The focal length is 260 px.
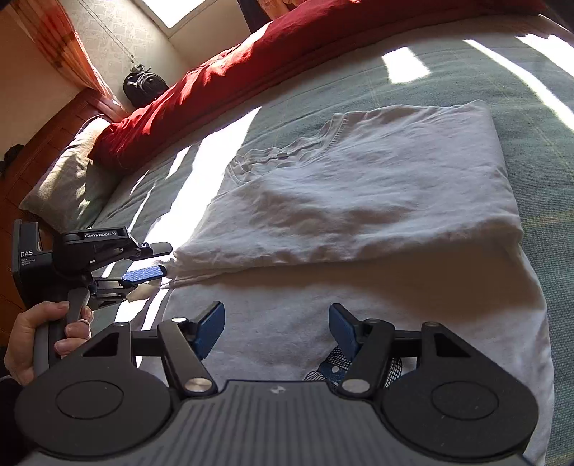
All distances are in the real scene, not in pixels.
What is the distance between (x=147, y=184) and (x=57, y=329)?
0.582 m

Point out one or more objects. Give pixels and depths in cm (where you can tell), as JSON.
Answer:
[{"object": "pillow", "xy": [68, 179], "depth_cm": 89.2}, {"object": "white T-shirt", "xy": [359, 201], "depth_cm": 19.7}, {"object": "green bedspread", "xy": [538, 118]}, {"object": "black backpack", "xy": [144, 88], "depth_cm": 140.9}, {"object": "red duvet", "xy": [251, 61], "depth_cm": 55.0}]

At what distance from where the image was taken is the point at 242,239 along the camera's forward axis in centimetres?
25.6

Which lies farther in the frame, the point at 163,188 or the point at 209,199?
the point at 163,188

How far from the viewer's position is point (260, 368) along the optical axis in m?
0.177

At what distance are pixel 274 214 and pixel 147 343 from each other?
0.189m

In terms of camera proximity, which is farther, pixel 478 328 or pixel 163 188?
pixel 163 188

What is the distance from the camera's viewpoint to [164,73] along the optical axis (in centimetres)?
176.7

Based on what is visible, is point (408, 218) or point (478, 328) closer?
point (478, 328)

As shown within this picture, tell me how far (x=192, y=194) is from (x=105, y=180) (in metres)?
0.912

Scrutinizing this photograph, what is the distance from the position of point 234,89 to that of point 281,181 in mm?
500

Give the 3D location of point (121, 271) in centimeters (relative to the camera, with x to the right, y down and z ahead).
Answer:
(-28.7, 4.5, 43.1)

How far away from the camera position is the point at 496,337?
0.100 meters

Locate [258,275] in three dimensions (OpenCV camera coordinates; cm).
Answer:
(-1.7, 2.4, 22.5)

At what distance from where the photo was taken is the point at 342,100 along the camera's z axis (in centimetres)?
34.2

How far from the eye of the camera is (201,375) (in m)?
0.061

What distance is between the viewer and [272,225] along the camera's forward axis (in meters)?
0.244

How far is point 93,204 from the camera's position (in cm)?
96.9
